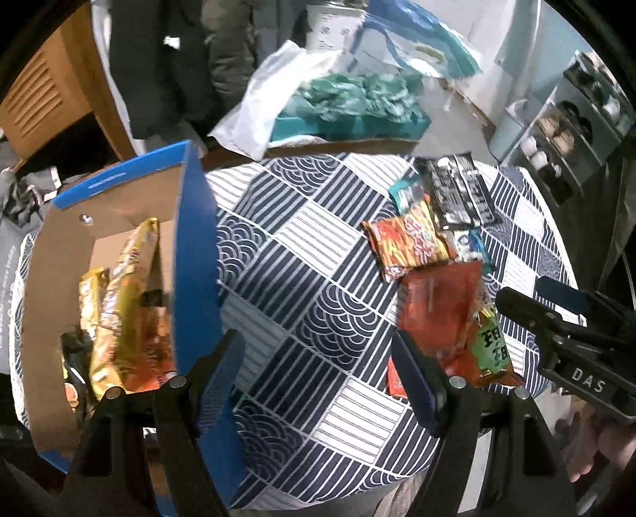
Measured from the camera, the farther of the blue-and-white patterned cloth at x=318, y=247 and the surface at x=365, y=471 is the blue-and-white patterned cloth at x=318, y=247.
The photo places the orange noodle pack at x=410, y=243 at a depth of 23.8 cm.
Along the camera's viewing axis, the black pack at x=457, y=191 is 23.0 cm out.
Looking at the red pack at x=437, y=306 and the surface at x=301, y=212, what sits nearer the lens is the red pack at x=437, y=306.
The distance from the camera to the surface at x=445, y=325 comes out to 20.4 cm.
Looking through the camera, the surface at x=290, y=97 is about 34.6 cm away.
